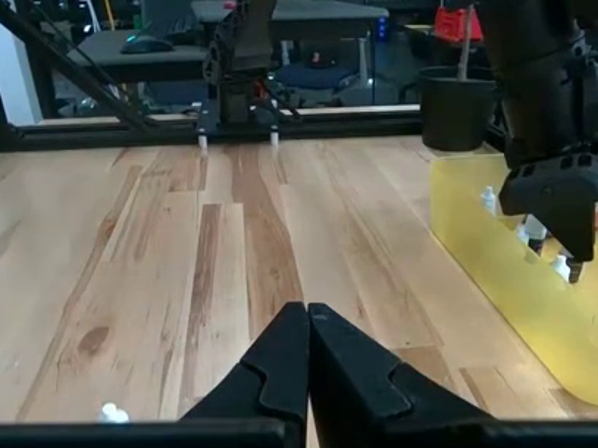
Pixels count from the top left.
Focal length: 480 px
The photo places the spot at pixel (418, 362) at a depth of 31.5 cm.
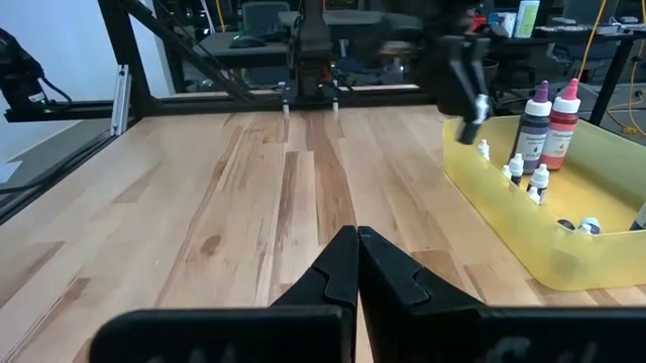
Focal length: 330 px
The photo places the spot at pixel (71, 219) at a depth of 38.5 cm.
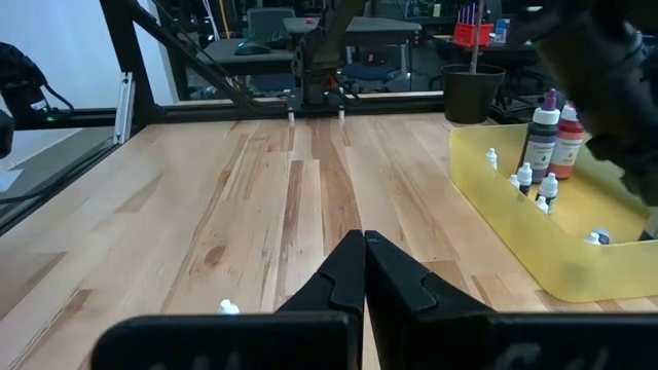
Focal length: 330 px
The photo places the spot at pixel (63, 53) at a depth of 134.9 cm.
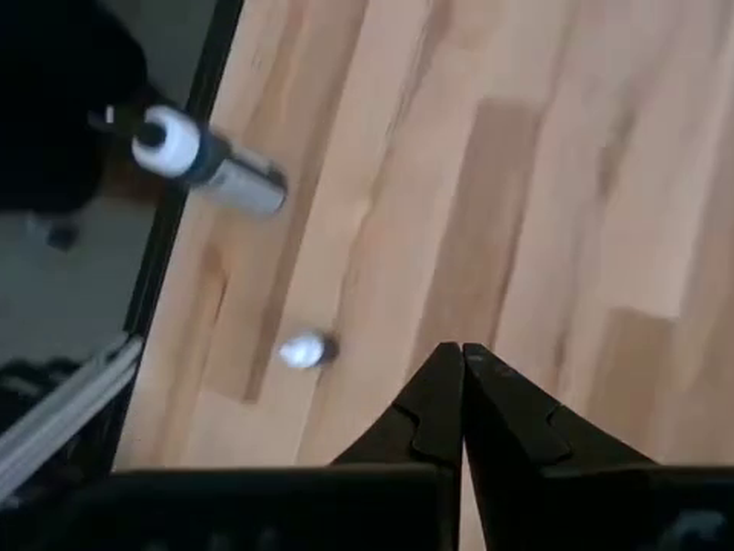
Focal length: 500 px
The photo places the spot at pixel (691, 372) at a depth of 23.2 cm.
